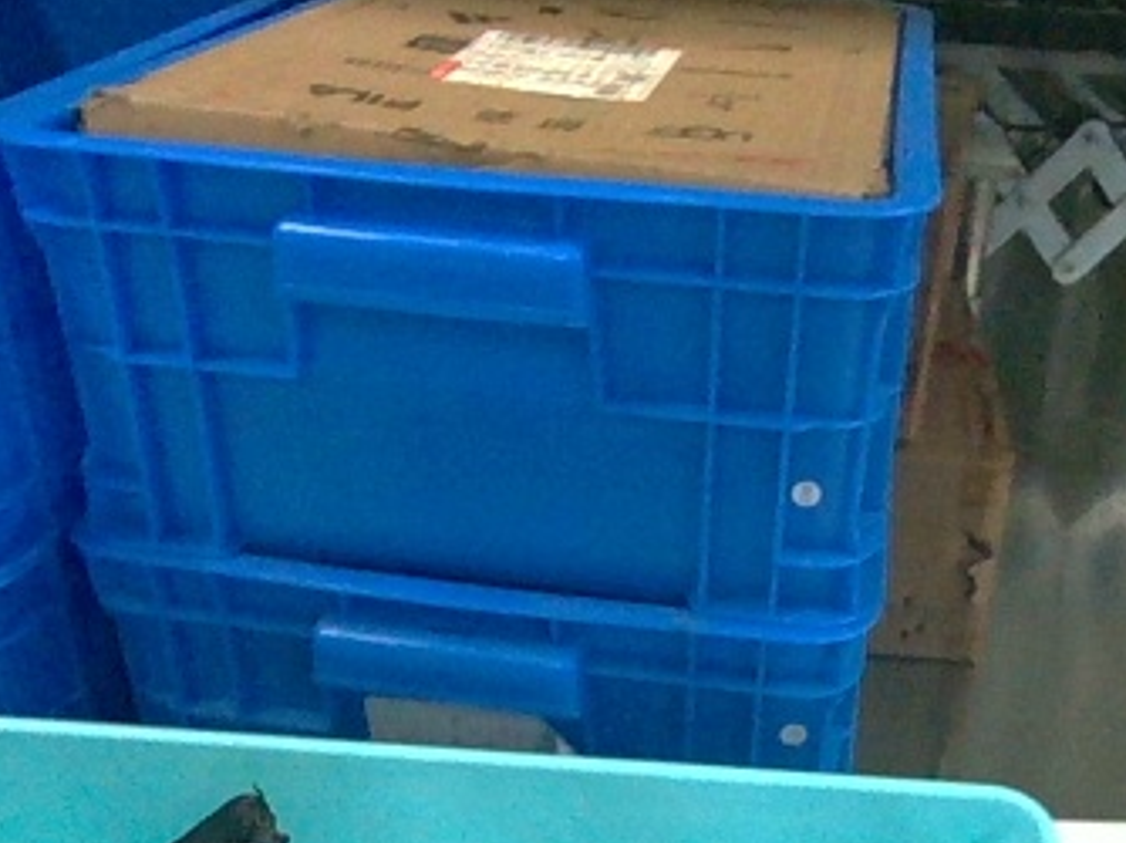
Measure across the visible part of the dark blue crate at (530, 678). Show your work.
True span ≈ 30.0 cm
Opposite edges: (116, 626), (855, 719)
Span in the image = √((855 - 116)² + (719 - 626)²) = 745 px
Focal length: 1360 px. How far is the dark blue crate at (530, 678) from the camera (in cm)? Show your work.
Depth = focal length · true span / span in the image = 1360 · 30.0 / 745 = 54.8 cm
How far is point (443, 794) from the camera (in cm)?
35.5
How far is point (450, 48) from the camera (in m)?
0.633
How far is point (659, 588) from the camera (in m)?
0.507
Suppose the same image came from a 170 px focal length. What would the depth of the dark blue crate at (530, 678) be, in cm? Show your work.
Depth = focal length · true span / span in the image = 170 · 30.0 / 745 = 6.8 cm
